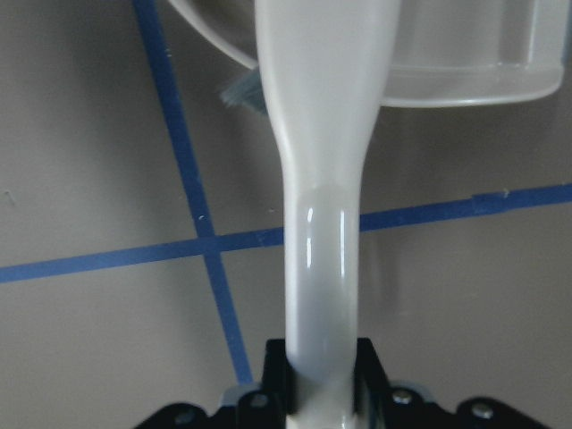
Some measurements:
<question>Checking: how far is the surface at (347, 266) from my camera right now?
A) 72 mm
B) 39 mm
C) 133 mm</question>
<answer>C</answer>
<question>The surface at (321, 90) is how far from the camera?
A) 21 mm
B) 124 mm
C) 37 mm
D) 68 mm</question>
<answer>B</answer>
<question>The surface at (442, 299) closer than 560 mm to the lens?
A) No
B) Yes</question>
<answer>B</answer>
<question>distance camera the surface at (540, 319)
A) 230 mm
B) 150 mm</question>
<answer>A</answer>
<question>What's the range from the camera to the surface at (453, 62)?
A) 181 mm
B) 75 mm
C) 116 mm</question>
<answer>A</answer>
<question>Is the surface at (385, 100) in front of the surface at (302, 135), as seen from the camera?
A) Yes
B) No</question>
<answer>B</answer>
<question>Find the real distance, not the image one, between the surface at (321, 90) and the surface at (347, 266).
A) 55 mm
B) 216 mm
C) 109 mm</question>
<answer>A</answer>
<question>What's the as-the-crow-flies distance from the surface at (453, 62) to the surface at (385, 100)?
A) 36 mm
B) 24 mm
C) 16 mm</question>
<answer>A</answer>
